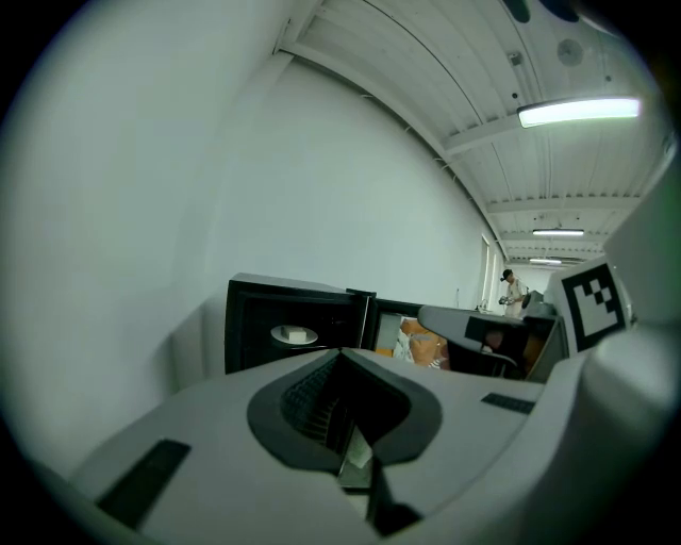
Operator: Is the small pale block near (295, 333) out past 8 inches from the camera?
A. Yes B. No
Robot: A
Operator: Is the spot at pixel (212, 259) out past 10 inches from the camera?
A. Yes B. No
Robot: A
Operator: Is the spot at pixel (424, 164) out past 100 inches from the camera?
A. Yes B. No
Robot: B
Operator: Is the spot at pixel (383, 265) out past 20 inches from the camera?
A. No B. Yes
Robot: B
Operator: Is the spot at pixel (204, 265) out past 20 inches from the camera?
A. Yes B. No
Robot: A
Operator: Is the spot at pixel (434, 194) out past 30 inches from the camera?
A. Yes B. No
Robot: A
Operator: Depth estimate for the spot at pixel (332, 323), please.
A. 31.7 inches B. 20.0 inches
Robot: B
